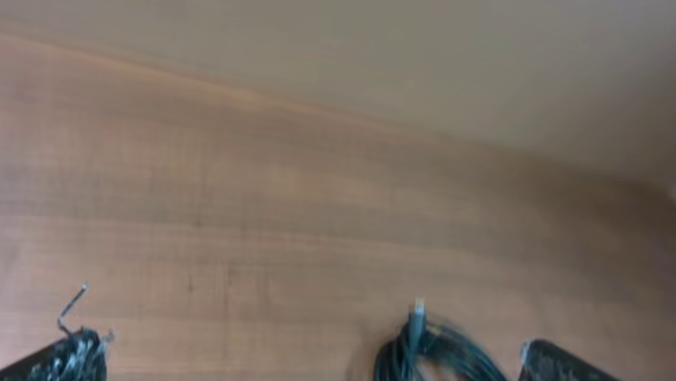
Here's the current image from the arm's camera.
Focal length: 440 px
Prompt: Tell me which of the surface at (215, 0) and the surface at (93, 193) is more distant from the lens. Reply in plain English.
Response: Checking the surface at (215, 0) against the surface at (93, 193), the farther from the camera turns out to be the surface at (215, 0).

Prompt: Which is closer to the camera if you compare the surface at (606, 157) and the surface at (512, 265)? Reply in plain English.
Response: Looking at the surface at (606, 157) and the surface at (512, 265), what sits nearer the lens is the surface at (512, 265).

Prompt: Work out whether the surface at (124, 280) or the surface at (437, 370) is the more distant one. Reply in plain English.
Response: Measured from the camera, the farther of the surface at (124, 280) and the surface at (437, 370) is the surface at (437, 370).

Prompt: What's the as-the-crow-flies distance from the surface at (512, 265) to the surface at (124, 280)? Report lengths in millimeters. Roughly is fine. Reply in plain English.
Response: Between the surface at (512, 265) and the surface at (124, 280), the distance is 450 mm.

